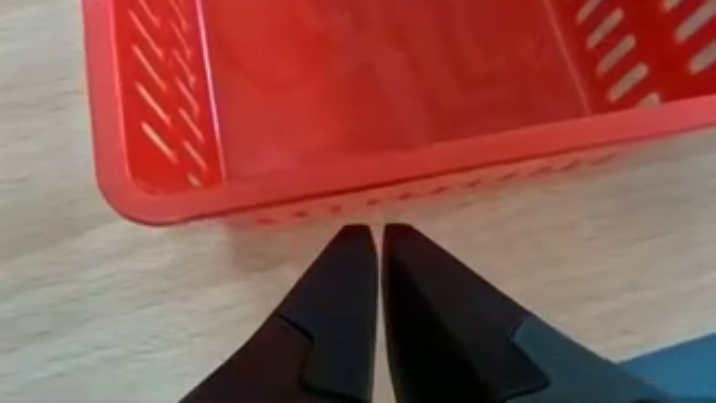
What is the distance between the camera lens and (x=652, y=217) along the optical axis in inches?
6.64

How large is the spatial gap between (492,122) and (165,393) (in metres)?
0.10

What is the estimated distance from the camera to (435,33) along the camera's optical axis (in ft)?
0.58

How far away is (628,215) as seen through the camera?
0.17 m

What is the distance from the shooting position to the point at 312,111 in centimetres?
16.7

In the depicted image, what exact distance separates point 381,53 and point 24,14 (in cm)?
9.2

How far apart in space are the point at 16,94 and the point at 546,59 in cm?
13.1

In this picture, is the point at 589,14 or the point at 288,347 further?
the point at 589,14

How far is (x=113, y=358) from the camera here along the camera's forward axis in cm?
14.9

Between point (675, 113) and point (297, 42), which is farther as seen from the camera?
point (297, 42)

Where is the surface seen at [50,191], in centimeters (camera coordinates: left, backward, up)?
(7.1, -16.0, 0.2)

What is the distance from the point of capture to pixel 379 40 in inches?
6.89

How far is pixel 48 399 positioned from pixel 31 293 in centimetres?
2.3

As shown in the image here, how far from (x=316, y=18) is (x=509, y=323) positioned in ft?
0.39

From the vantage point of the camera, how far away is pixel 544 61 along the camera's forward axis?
0.576 ft

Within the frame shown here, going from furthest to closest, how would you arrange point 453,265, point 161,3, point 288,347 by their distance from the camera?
point 161,3 → point 453,265 → point 288,347

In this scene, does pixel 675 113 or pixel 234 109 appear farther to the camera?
pixel 234 109

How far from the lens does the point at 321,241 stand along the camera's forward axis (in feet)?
0.53

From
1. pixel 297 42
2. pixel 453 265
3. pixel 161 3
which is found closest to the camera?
pixel 453 265

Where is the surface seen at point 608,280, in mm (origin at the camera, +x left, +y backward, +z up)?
(-56, -163, -17)

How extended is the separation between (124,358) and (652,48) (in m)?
0.13

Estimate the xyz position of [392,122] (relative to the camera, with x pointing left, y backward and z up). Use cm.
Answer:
(-0.8, -16.7, 1.9)

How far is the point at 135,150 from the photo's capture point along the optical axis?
0.11m
